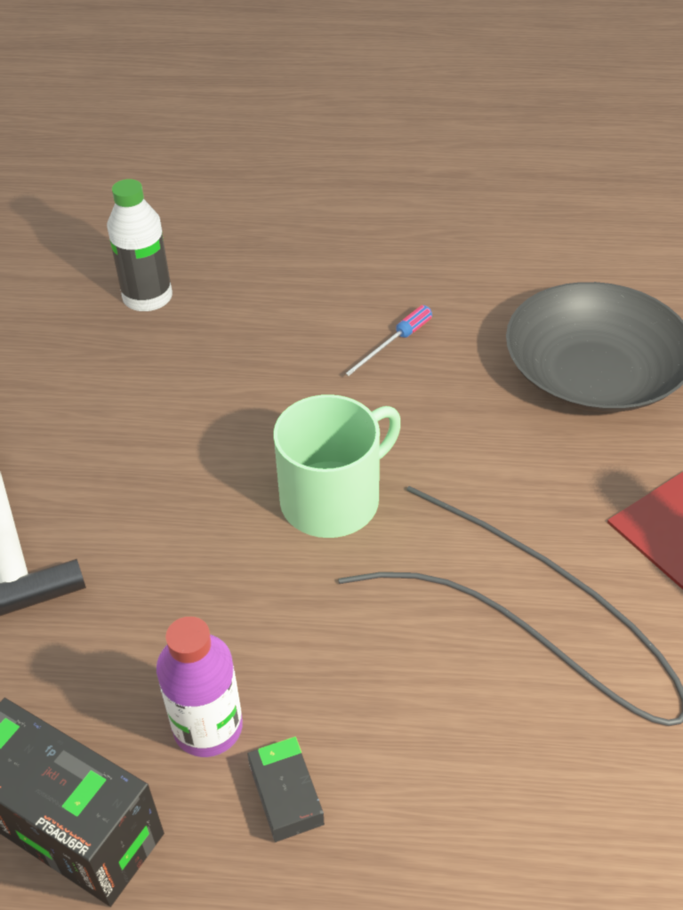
Q: Depth reading at the box at x=73, y=805? Measure in mm.
A: 732 millimeters
Q: Does the camera see point x=23, y=8 from a shorter distance than the screwdriver at x=402, y=331?
A: No
Q: How long would a straight line from point x=115, y=823 to the bottle at x=138, y=249 be? Measure in mm.
A: 612 millimeters
Q: Which sits in front relative to the camera, the bottle at x=138, y=249 or point x=27, y=595?
A: Point x=27, y=595
Q: Farther one, point x=211, y=622 or point x=94, y=859?
A: Point x=211, y=622
Q: Please tell me whether point x=562, y=315 or point x=115, y=823 is farther from the camera.
A: Point x=562, y=315
Q: Find the depth of point x=120, y=252. Measure in mm.
A: 1140 millimeters
